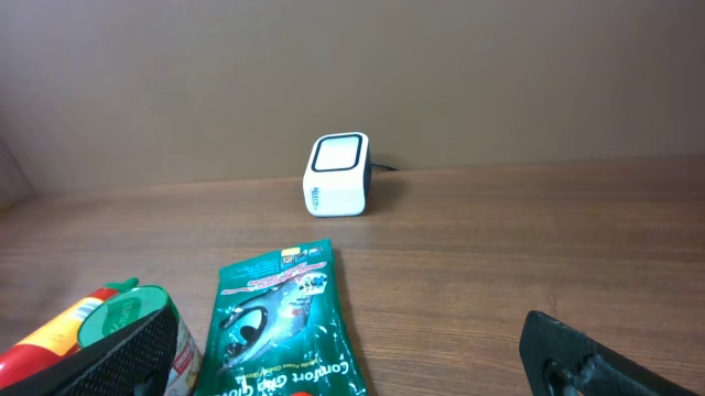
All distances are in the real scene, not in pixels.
Operator: The spot at <111, 125> and the spot at <87, 72>: distance? No need to be exact. Say it as you would aloud.
Robot: Eleven centimetres.
Operator: Which is nearest the camera out of the spot at <461, 207> and the spot at <343, 283>?
Robot: The spot at <343, 283>.
Operator: what's the real distance the spot at <343, 283> to the spot at <260, 105>
No need to be exact. Say it as you would aloud.
Robot: Thirty-nine centimetres.
Operator: Estimate how far from the lens the spot at <45, 92> is. No need to be exact. Say it as you would aloud.
Robot: Seventy-three centimetres.
Operator: Report the depth value at the spot at <260, 105>. No need to be exact. Say it as you would aloud.
Robot: Sixty-four centimetres.
